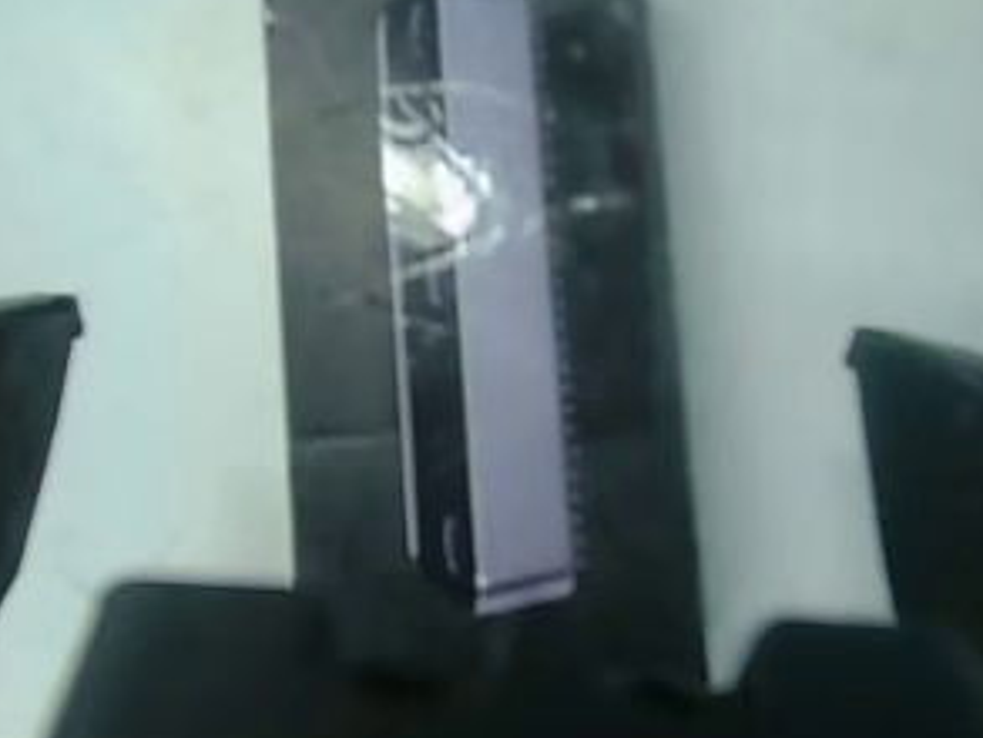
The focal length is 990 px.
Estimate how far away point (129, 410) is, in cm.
16.6
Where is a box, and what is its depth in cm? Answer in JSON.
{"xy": [474, 263], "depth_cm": 13.8}
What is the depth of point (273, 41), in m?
0.14
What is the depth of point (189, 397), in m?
0.17
